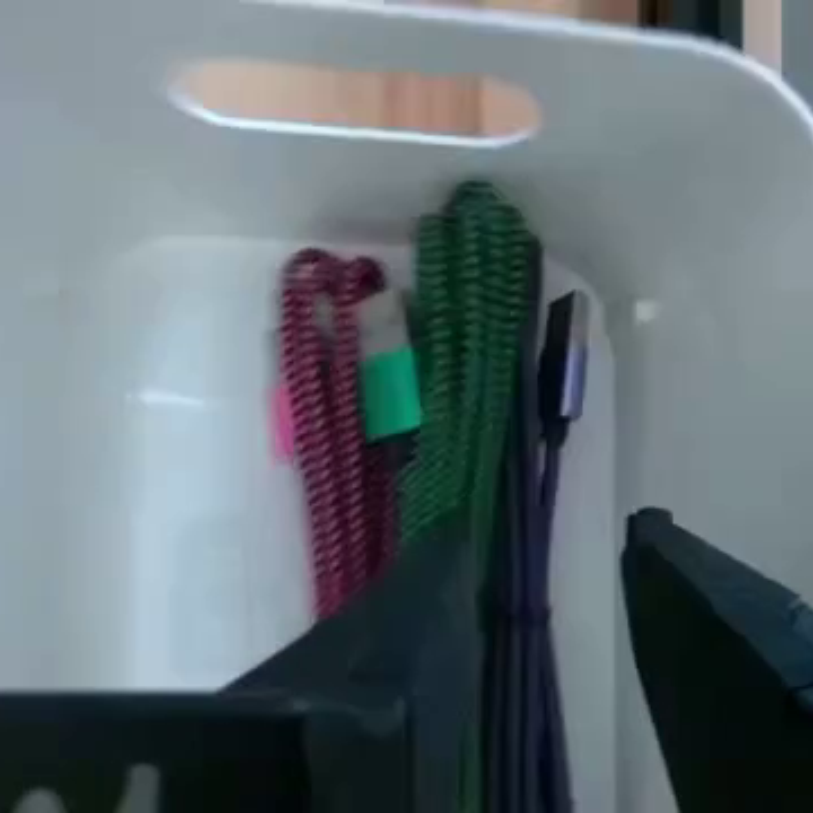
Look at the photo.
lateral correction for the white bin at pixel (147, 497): left
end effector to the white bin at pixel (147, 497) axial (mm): 56
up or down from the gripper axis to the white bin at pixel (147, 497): down
